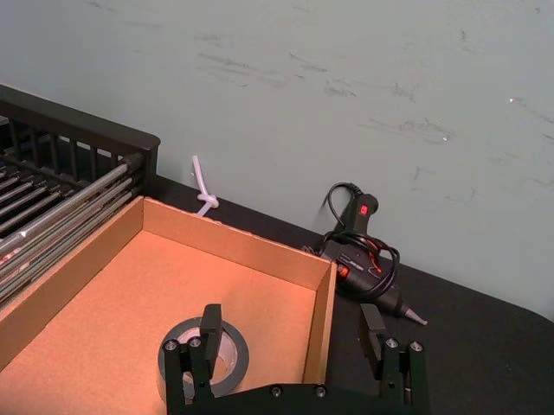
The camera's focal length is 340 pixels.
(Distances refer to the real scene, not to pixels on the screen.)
1. How distant is point (279, 59) from point (55, 138)? A rough figure will do. Spell it out.
twenty-four centimetres
2. What depth does the camera see point (271, 110) at? A rough figure will do. Spell it out.
thirty-seven centimetres
3. Please report the distance between the lens and point (406, 75). A rough figure will do. Spell it out.
thirty-two centimetres
4. Distance to point (195, 185) exceeds distance to point (55, 138) by how much? A rough figure will do. Spell it out.
ten centimetres
